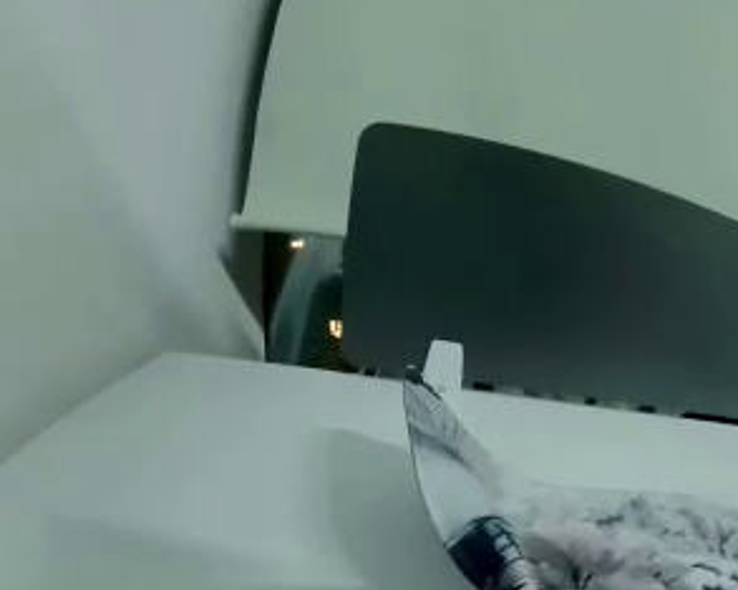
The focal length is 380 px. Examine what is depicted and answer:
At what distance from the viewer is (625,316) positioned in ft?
1.116

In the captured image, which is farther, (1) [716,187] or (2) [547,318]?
(1) [716,187]

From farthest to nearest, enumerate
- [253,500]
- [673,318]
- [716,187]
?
[716,187], [673,318], [253,500]

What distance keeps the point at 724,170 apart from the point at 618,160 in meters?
0.192

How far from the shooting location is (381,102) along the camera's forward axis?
1.754ft

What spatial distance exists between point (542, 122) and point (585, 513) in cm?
50.2

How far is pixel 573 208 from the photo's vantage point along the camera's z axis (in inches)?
13.19

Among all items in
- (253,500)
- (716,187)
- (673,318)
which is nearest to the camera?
(253,500)

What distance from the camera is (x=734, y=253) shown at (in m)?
0.297

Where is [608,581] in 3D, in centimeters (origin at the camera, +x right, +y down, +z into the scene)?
(12.6, 16.0, 14.4)

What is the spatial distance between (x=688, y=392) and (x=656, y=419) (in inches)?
2.23

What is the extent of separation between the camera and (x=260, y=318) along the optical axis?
2.720 feet

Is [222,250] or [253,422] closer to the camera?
[253,422]

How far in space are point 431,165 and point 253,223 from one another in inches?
12.54

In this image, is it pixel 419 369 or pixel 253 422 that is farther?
pixel 419 369

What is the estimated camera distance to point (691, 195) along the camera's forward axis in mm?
461

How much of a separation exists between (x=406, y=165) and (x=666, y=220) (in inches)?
10.21

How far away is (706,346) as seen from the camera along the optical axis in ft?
1.056

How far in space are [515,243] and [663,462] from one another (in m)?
0.263

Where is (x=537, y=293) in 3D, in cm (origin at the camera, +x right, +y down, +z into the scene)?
(16.3, -0.7, 35.8)

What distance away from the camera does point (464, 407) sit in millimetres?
363

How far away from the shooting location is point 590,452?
28.1 centimetres

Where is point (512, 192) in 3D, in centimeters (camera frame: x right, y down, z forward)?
(12.6, -10.0, 34.6)
